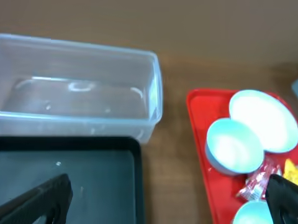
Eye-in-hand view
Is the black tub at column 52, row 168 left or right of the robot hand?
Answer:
left
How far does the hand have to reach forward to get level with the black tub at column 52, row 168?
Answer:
roughly 19.2 cm
